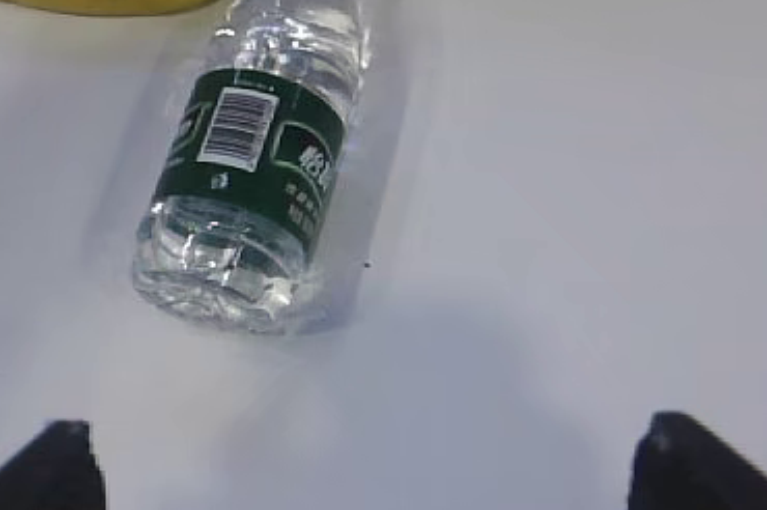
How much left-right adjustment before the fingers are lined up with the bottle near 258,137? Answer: Left: 31 mm
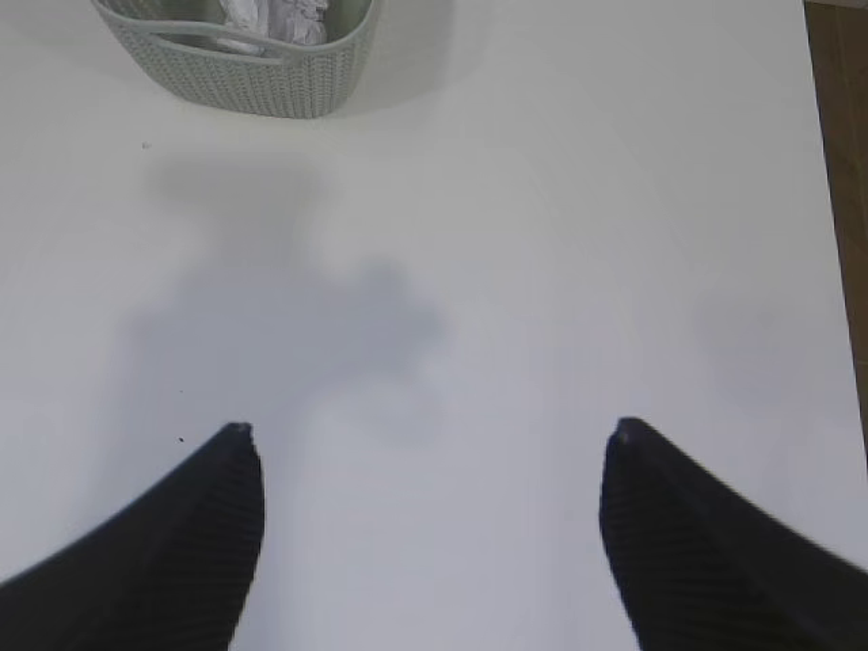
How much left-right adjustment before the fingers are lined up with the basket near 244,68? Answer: Left: 93 mm
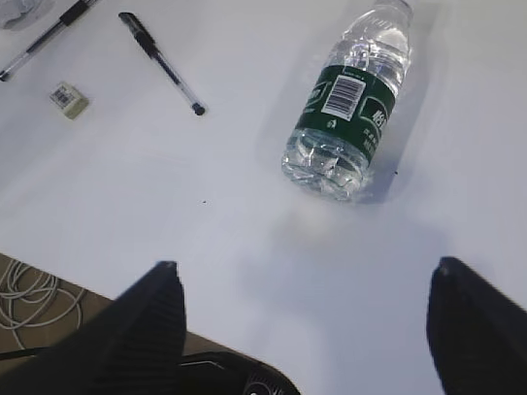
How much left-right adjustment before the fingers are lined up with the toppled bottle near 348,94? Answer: Right: 36 mm
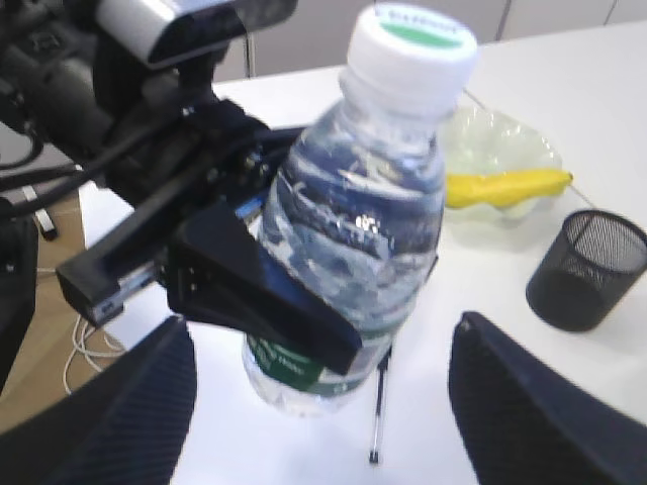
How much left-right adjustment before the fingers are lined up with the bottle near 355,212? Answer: Right: 15 mm
